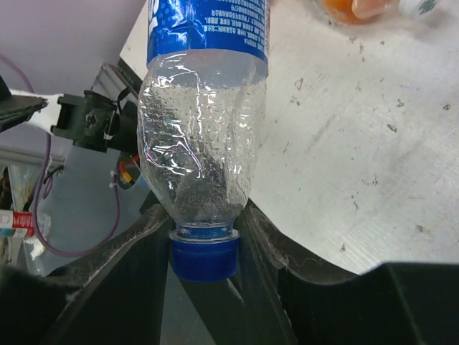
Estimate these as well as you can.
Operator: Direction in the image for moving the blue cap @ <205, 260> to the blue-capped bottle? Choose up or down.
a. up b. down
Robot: a
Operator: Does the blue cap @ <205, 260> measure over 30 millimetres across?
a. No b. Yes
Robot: a
